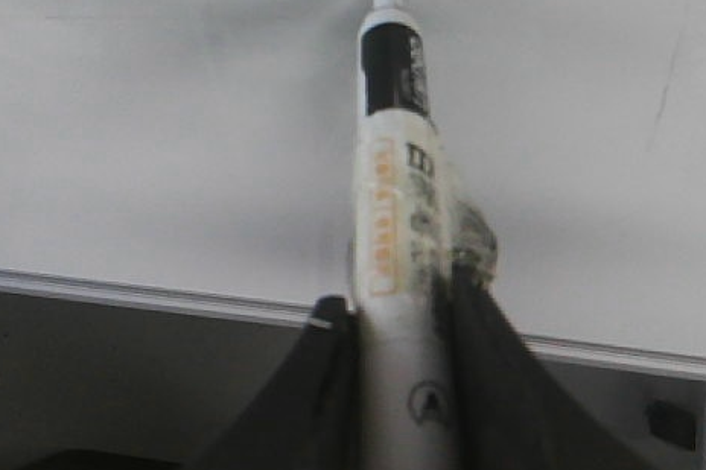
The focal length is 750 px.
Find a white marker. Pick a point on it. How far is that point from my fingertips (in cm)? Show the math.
Where the fingertips would meet: pixel (413, 352), depth ≈ 11.7 cm
White marker: pixel (407, 206), depth ≈ 12.0 cm
Forward = object depth - fingertip depth = 12.0 - 11.7 = 0.3 cm
Right of the fingertips ≈ -0.1 cm
Down from the fingertips ≈ -2.2 cm
Distance = √(forward² + right² + down²) = √(0.3² + (-0.1)² + (-2.2)²) = 2.2 cm
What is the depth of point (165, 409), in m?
0.994
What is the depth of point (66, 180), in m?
0.281
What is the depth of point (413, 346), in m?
0.102
